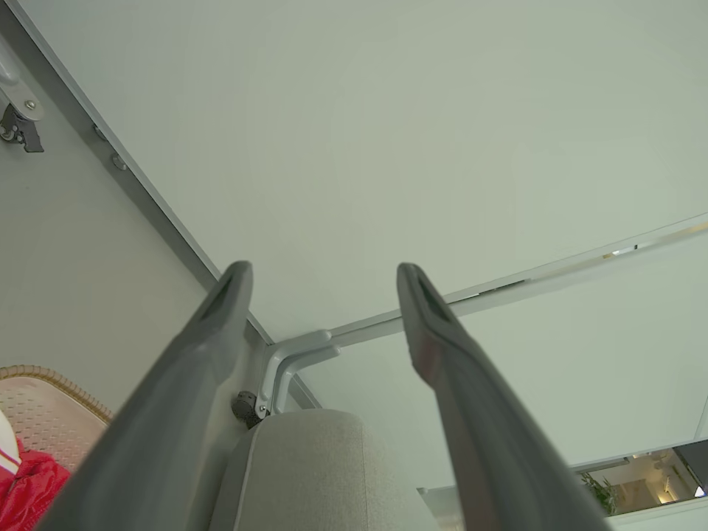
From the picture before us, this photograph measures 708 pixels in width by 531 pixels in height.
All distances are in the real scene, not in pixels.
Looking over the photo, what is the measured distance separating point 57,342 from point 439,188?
2.315ft

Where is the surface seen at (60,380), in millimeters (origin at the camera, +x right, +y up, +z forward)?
(-300, -119, 338)

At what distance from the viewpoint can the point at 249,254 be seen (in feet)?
2.606

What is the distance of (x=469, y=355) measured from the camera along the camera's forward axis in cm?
7.8

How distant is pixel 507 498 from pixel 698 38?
84.4cm

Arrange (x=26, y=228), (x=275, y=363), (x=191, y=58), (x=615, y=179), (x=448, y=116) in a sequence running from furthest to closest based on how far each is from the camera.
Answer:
(x=275, y=363) → (x=615, y=179) → (x=448, y=116) → (x=191, y=58) → (x=26, y=228)

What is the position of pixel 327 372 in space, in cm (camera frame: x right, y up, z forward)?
(-7.9, -30.9, 105.6)

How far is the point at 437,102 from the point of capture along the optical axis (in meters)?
0.632

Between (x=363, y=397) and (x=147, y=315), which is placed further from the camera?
(x=363, y=397)

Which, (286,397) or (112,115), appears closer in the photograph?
(112,115)

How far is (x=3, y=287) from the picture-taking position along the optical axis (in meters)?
0.435

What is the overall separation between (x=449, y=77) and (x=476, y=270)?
426 millimetres

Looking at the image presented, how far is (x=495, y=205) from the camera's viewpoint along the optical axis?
0.761 metres

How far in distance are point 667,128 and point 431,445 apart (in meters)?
1.095

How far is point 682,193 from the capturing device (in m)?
0.765

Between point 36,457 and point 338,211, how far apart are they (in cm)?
60.3

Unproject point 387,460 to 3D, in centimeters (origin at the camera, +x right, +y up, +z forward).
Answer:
(6.1, -36.1, 68.7)

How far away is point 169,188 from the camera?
0.691 metres

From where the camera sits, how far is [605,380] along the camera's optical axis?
110.2cm

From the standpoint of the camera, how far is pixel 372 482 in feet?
2.006

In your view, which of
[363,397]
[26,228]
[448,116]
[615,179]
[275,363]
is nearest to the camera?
[26,228]

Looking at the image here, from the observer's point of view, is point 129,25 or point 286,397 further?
point 286,397

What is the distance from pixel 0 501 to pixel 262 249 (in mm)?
570
